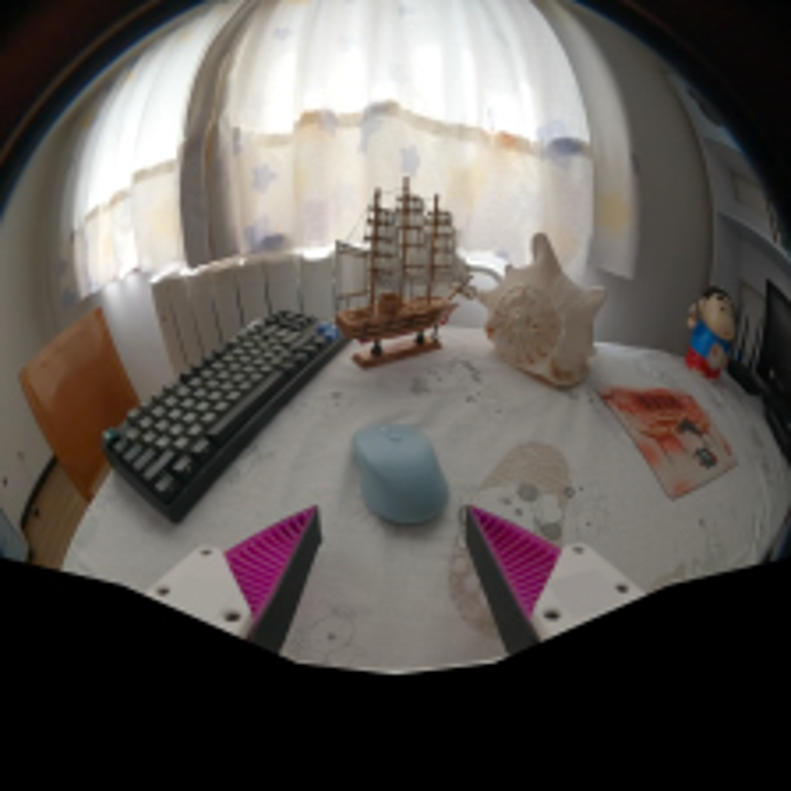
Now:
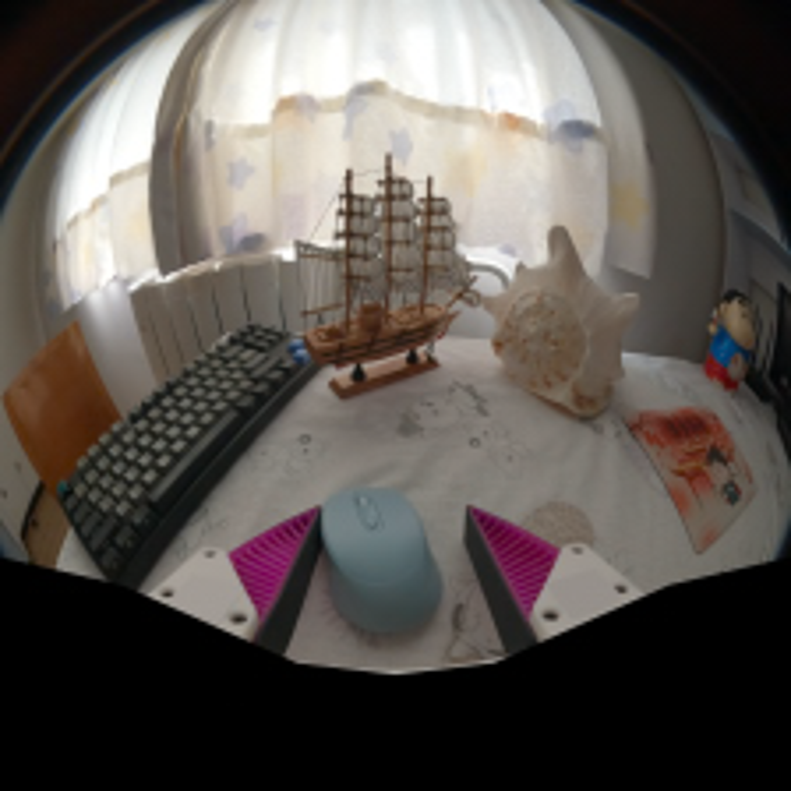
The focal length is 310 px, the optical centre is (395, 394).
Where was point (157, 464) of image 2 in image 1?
[213, 409]
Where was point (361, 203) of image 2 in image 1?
[386, 215]
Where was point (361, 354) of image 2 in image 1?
[381, 332]
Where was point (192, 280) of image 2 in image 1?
[216, 274]
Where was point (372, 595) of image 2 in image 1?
[399, 483]
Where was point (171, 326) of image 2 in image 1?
[193, 316]
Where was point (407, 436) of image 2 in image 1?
[418, 393]
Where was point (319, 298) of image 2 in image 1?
[350, 286]
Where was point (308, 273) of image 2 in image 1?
[344, 266]
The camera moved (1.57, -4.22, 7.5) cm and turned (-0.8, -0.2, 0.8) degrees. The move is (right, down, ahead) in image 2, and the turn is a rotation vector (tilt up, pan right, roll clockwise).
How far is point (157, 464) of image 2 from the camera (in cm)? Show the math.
Same point in image 1: (213, 409)
Lens distortion: too large to triangulate
Estimated depth: about 18.0 cm
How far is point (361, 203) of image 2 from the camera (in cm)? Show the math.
Same point in image 1: (386, 215)
Lens distortion: too large to triangulate
Estimated depth: about 21.4 cm
